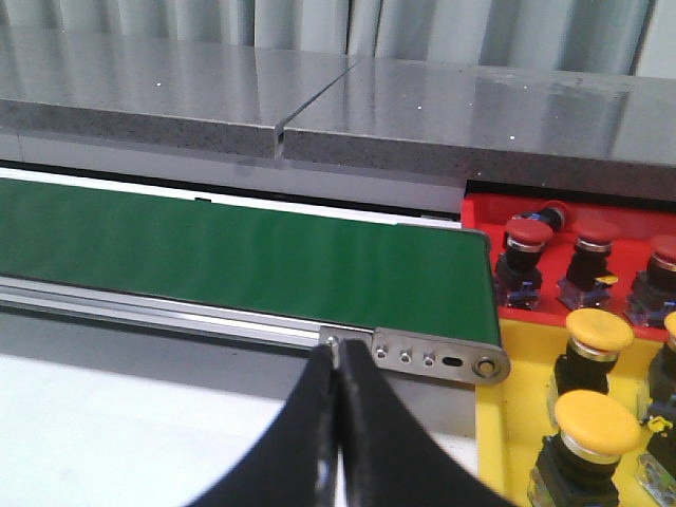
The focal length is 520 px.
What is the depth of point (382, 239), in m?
0.422
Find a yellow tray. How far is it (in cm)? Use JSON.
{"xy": [512, 421], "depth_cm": 34.6}
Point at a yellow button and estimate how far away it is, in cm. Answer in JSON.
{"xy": [604, 428], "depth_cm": 24.4}
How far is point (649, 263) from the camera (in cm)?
42.3
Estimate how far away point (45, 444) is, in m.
0.317
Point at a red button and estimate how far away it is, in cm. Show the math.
Position in the image: (526, 231)
Endpoints: (506, 231), (552, 231)
Size in pixels = 552 - 506 = 46 px
Actual size ≈ 3.6 cm
Distance from the camera = focal length × actual size / size in pixels = 520 × 3.6 / 46 = 40.7 cm
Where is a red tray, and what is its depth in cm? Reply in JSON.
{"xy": [487, 211], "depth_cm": 60.8}
